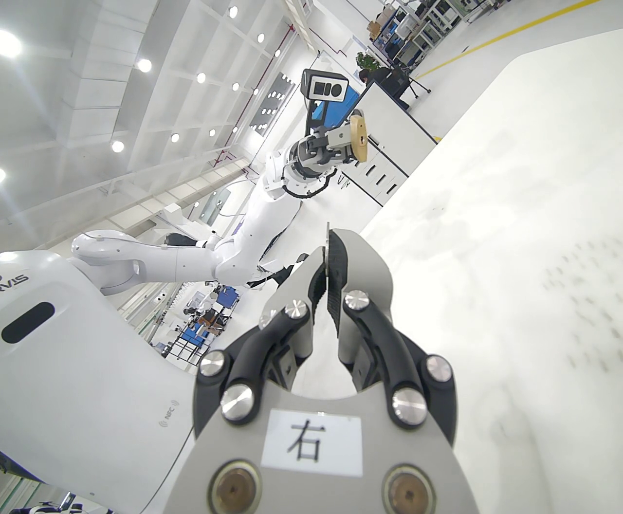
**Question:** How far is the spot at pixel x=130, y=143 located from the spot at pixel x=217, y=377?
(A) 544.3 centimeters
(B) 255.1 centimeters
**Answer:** A

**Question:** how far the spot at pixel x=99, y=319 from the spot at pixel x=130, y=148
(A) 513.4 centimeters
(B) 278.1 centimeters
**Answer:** A

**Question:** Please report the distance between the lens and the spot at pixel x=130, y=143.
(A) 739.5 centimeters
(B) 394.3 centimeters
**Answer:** B

